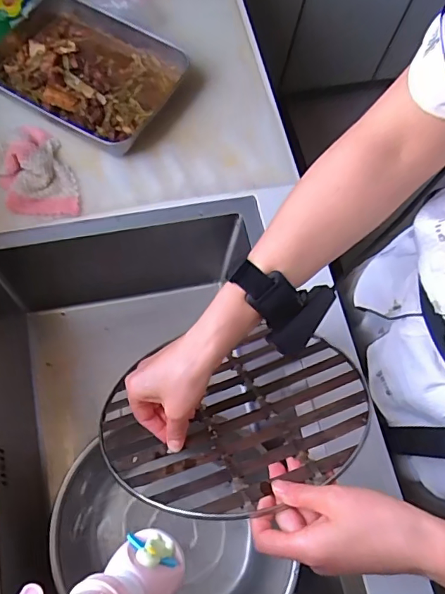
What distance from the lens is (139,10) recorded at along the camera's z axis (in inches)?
30.83

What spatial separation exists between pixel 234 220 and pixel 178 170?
0.10 meters

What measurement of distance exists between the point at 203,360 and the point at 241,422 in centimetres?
11.1

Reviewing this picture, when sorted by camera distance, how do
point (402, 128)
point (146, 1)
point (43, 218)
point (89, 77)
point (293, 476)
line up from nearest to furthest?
point (402, 128)
point (293, 476)
point (43, 218)
point (89, 77)
point (146, 1)

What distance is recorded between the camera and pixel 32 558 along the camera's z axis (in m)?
0.73

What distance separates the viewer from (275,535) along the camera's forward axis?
1.154 ft

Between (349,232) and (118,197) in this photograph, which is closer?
(349,232)

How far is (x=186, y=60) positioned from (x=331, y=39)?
1.18 meters

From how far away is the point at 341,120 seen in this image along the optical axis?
198.9 centimetres

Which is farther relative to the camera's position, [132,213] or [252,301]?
[132,213]

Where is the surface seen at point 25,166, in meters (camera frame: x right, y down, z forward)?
(-0.274, -0.175, 0.648)

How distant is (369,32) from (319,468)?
5.599 ft

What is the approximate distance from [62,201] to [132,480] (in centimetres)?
40.0

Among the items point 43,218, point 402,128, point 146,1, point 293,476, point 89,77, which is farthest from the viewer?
point 146,1

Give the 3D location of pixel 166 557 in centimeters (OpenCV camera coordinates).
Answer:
(-3.8, 17.2, 29.7)

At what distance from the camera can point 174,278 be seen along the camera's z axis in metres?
0.81

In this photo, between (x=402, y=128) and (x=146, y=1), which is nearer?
(x=402, y=128)

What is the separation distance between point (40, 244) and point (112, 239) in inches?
3.89

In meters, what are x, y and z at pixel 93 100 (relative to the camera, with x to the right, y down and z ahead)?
(-0.190, -0.276, 0.694)

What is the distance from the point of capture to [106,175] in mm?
663

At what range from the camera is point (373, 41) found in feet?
5.80

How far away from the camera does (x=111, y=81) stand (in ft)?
2.41

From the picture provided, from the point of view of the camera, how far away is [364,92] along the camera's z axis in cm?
197.4
